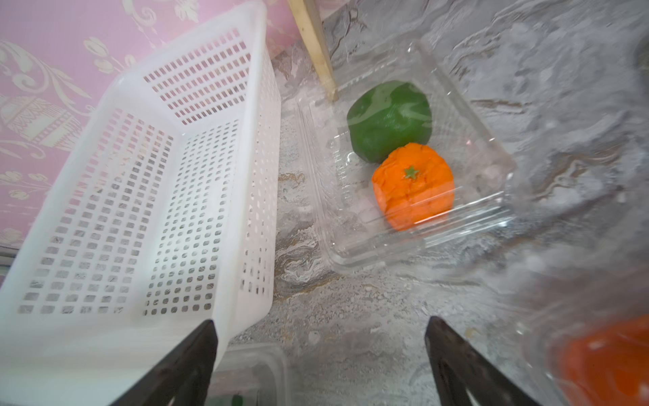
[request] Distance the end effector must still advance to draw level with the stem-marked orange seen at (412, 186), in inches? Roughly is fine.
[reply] about 4 inches
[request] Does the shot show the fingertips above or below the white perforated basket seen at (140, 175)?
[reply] below
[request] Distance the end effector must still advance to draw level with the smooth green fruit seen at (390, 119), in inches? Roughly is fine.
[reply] about 5 inches
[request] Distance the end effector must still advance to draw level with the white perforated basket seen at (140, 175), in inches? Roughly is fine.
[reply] about 10 inches
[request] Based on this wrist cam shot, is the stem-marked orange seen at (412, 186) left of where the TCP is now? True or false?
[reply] false
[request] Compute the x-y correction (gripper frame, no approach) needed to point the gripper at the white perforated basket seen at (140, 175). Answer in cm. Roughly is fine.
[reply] left: 26 centimetres, then down: 3 centimetres
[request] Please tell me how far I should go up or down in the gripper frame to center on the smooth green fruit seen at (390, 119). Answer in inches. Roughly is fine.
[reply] up: 2 inches
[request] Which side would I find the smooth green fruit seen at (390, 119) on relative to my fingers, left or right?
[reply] right
